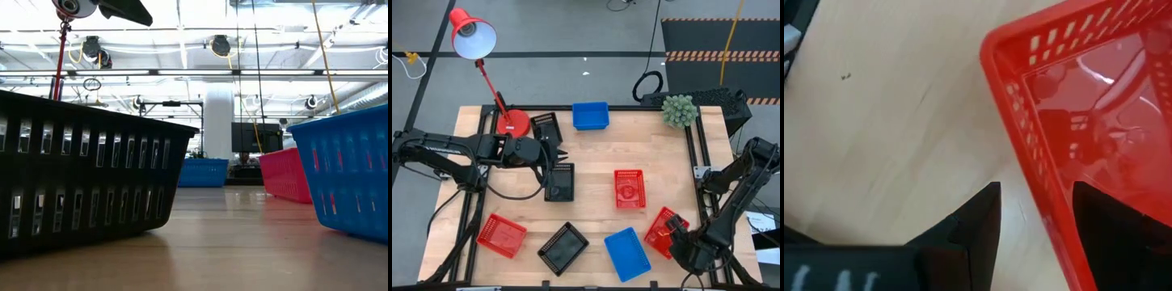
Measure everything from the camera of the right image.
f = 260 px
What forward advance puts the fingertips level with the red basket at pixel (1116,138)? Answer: 0.044 meters
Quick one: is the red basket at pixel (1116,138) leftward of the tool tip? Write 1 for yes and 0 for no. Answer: 0
